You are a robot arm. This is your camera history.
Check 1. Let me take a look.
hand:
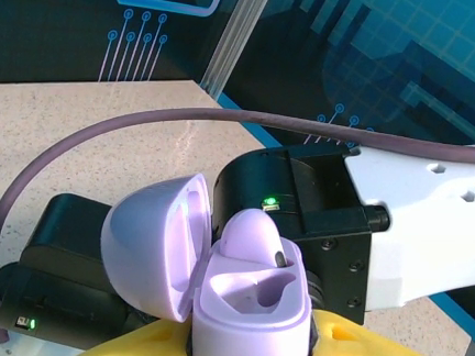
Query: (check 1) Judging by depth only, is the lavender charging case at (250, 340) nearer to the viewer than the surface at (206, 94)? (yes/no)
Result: Yes.
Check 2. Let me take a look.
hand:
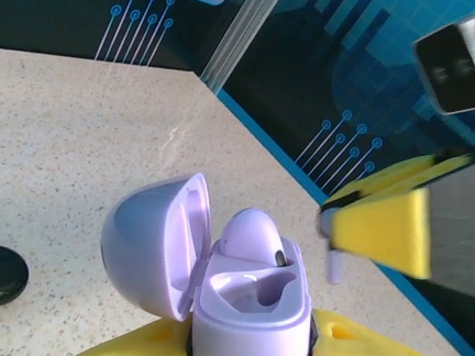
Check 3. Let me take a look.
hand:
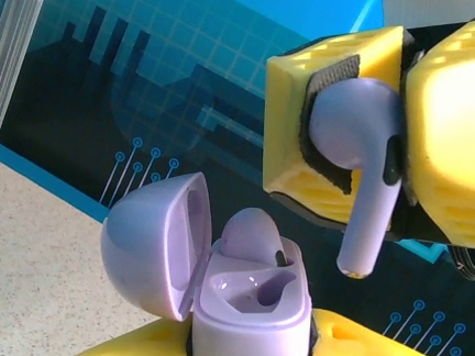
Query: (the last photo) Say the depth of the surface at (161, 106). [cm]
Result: 71.4
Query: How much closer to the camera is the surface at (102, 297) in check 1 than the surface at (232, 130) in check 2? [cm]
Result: 57.1
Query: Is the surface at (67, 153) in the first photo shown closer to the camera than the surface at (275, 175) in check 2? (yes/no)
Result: Yes.
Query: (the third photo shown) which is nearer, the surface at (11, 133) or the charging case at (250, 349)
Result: charging case at (250, 349)
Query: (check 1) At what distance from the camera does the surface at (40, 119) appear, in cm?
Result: 59.5
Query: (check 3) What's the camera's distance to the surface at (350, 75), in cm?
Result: 8.5
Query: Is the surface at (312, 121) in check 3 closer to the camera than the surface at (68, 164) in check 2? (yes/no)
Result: Yes.
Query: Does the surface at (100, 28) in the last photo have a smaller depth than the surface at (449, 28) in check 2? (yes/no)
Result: No.
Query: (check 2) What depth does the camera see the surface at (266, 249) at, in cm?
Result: 8.4
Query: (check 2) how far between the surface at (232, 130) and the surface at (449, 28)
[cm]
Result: 58.5
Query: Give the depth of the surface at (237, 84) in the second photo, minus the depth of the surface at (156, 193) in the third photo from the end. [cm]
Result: 81.6
